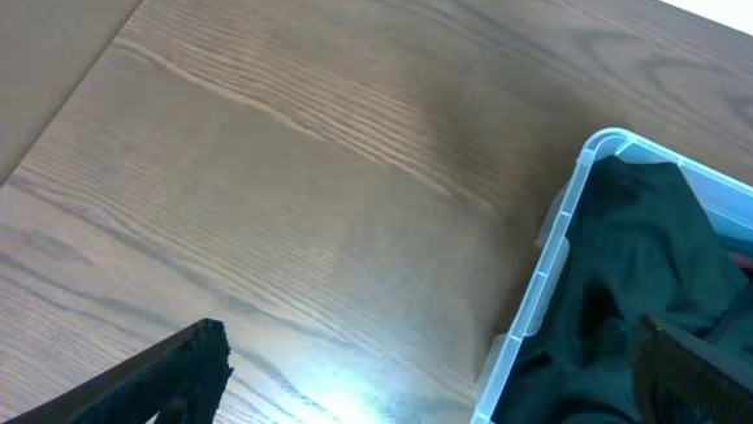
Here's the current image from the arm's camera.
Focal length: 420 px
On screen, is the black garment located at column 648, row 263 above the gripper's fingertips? Yes.
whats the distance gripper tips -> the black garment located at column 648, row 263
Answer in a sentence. The black garment located at column 648, row 263 is 0.311 m away.
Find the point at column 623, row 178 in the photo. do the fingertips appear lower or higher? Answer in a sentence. In the photo, the fingertips appear lower than the point at column 623, row 178.
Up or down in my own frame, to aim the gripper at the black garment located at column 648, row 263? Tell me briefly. Move down.
